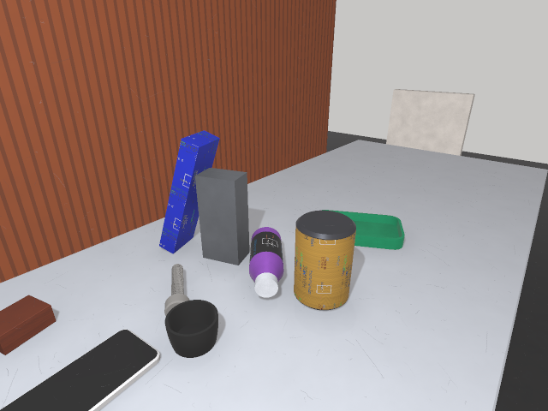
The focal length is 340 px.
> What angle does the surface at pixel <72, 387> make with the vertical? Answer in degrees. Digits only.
90
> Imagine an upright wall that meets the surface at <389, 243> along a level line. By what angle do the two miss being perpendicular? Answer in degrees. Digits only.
89
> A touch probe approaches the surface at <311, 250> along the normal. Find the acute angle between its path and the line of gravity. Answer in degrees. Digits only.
90
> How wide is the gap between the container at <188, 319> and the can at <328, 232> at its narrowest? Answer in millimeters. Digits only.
109
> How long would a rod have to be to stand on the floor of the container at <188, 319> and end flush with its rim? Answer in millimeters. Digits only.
30
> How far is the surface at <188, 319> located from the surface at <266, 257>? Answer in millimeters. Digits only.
126
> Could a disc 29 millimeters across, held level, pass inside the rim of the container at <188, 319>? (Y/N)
Y
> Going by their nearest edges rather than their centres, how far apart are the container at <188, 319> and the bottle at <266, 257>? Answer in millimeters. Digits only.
63
